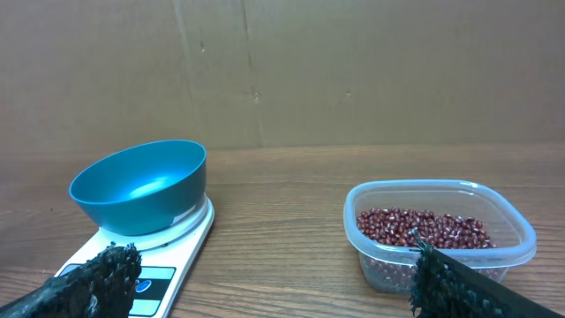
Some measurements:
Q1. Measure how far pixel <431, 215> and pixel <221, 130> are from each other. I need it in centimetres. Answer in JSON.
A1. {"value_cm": 47.0}

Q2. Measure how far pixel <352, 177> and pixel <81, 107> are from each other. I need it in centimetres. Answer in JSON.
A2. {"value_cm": 65.5}

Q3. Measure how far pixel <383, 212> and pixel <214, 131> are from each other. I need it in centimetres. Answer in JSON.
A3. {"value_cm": 44.6}

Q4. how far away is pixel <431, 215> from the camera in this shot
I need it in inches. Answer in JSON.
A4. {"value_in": 12.3}

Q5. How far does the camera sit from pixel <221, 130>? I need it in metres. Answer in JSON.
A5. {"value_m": 0.652}

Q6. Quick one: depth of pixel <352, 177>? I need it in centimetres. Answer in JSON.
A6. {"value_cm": 49.2}

